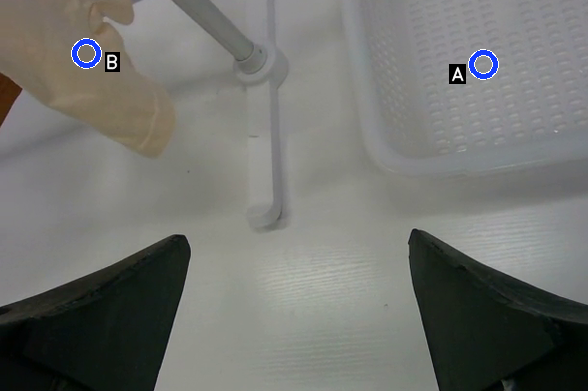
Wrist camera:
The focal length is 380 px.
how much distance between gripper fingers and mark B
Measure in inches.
Approx. 9.1 inches

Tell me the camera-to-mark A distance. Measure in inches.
Approx. 14.0 inches

